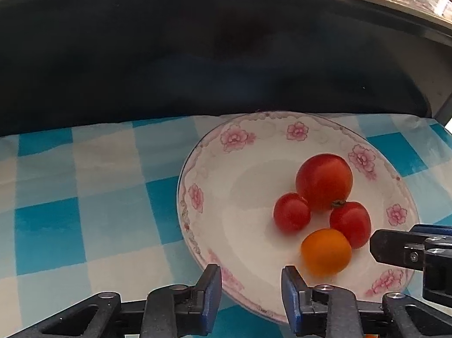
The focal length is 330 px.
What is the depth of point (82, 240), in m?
0.205
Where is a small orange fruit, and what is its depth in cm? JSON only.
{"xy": [326, 251], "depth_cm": 20.3}
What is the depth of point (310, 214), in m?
0.227
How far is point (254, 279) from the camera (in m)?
0.208
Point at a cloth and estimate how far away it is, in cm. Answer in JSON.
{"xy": [36, 218], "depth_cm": 20.4}
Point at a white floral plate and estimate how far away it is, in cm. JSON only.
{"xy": [193, 204], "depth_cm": 21.4}
